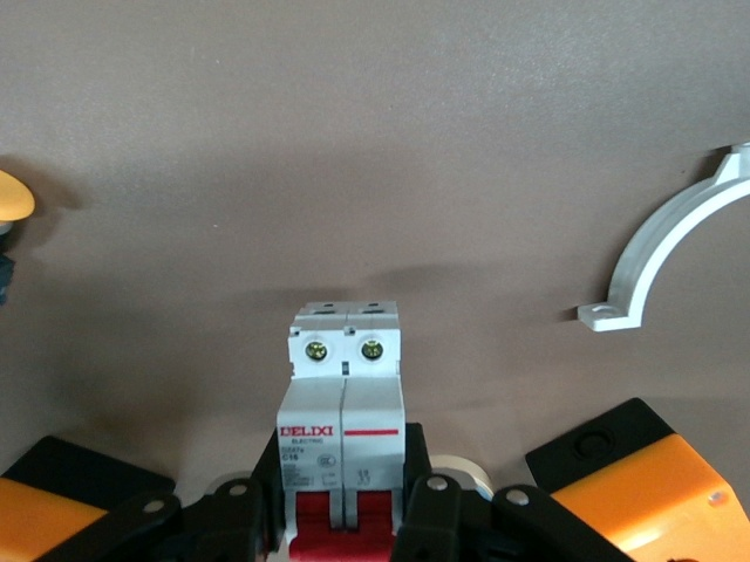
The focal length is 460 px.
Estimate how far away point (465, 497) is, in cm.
11.8
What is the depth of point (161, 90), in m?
0.191
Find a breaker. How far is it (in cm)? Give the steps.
Pixel: (342, 420)
Endpoints: (276, 424), (404, 416)
Size in the image = √((404 − 276)² + (424 − 416)²) = 128 px
True size ≈ 3.7 cm
Depth = focal length × true size ÷ size in the image = 460 × 3.7 ÷ 128 = 13.3 cm
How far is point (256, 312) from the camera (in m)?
0.222
